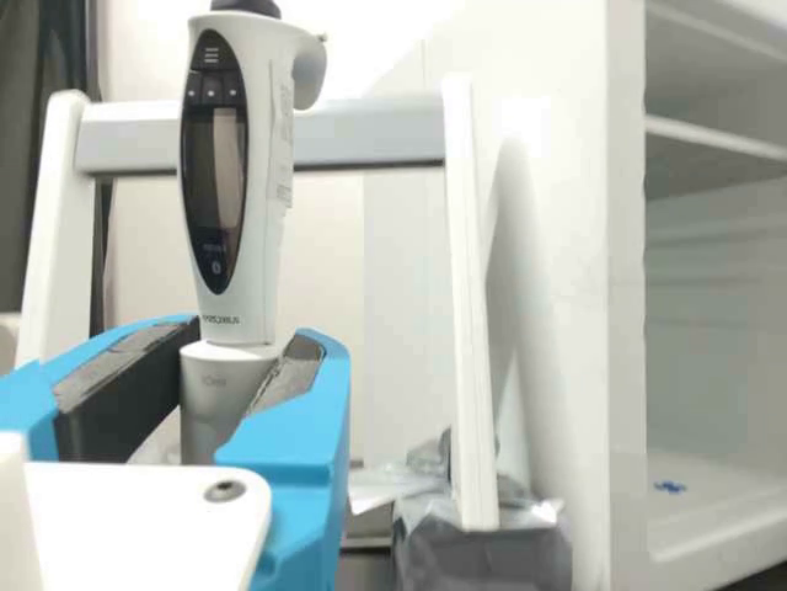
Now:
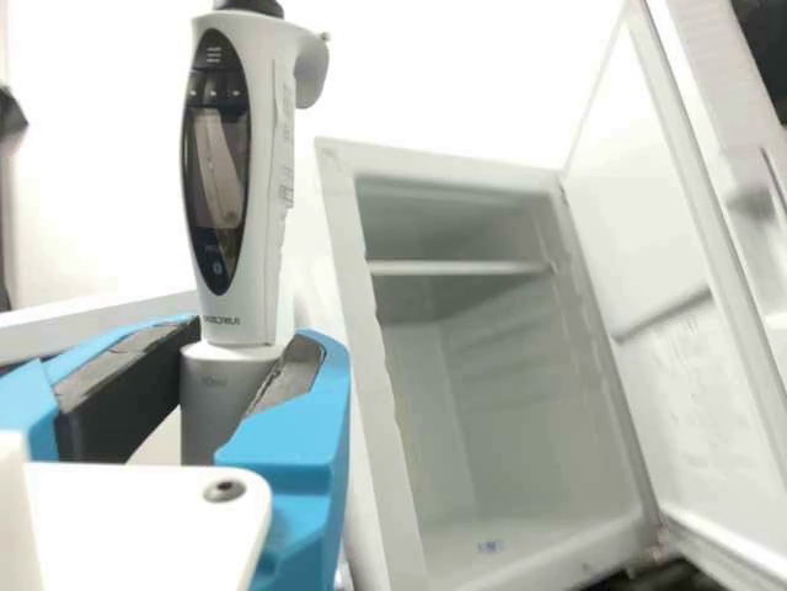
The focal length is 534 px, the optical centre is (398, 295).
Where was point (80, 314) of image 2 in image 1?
hidden
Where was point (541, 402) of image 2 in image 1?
[744, 330]
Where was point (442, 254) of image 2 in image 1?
hidden
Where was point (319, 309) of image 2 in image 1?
[554, 168]
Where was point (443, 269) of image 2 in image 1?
[712, 139]
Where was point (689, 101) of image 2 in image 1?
out of view
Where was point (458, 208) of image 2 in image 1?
[721, 59]
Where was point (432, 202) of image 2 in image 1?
[700, 42]
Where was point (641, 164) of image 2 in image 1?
out of view
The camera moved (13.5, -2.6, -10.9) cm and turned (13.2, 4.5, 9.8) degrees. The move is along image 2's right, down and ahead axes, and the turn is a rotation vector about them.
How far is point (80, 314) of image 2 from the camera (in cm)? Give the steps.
Same point in image 1: hidden, so can't triangulate
Estimated depth ≈ 47.7 cm
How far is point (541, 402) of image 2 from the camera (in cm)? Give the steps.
Same point in image 1: (744, 330)
Lens distortion: small
Without the rotation = (744, 330) rotated by (-13.2, -4.5, -9.8) degrees = (707, 396)
Parallax in x = 707 - 541 = 166 px
Pixels from centre = 707 - 398 = 309 px
Depth = (focal length × move right - pixels from centre × move ahead) / parallax = (534 × 13.5 - 309 × (-10.9)) / 166 = (7209 - (-3368.1)) / 166 = 10577.1 / 166 = 63.7 cm
